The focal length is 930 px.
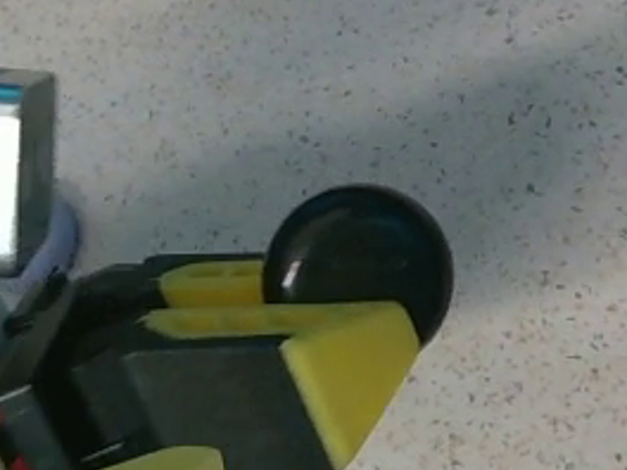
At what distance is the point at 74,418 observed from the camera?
8.35 inches

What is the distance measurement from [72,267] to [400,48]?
192mm

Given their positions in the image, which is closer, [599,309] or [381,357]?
[381,357]

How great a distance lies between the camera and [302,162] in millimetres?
419

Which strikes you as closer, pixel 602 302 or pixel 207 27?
pixel 602 302

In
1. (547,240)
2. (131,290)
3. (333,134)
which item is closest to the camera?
(131,290)

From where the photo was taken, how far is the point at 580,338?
0.333 m

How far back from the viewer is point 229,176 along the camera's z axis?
1.440 ft

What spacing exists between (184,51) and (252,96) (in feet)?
0.181

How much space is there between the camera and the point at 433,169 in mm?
384

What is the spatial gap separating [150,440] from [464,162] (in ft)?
0.664

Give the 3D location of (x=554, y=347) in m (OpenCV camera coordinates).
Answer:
(0.088, 0.041, 0.337)

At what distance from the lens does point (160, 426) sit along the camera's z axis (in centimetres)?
21.5

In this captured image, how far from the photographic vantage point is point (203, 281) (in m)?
0.253

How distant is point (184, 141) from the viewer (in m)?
0.459

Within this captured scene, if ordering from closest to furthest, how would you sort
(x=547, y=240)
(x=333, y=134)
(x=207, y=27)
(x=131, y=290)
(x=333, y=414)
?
(x=333, y=414)
(x=131, y=290)
(x=547, y=240)
(x=333, y=134)
(x=207, y=27)

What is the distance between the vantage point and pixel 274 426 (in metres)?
0.215

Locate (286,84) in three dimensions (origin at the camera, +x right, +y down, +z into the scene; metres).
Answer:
(-0.012, -0.071, 0.437)

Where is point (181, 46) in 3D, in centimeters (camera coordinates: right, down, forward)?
(-6.6, -9.6, 47.8)

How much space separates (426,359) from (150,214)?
0.163m

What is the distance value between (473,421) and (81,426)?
0.174 metres

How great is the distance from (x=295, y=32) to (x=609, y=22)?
153mm

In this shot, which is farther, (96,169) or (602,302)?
(96,169)
